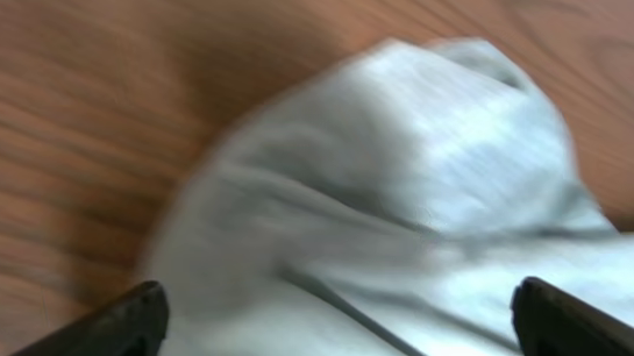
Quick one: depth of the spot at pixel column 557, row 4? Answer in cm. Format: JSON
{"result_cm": 27.6}

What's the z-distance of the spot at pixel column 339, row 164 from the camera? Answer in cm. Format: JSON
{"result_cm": 17.8}

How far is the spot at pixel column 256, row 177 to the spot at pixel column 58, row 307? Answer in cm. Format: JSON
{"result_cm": 8.0}

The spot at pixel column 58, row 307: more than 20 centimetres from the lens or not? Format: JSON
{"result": false}

